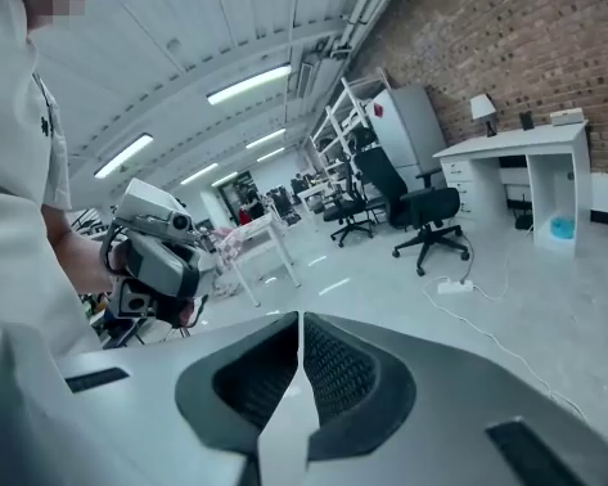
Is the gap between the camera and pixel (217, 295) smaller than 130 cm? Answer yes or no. No
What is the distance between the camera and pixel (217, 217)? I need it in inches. Approx. 179.6 in
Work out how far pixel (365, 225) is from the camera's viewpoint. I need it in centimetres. Approx. 253.5 cm
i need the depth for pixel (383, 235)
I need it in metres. Approx. 2.129 m
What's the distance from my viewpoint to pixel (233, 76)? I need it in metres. Approx. 2.051 m
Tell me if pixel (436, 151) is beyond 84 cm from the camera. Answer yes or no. Yes
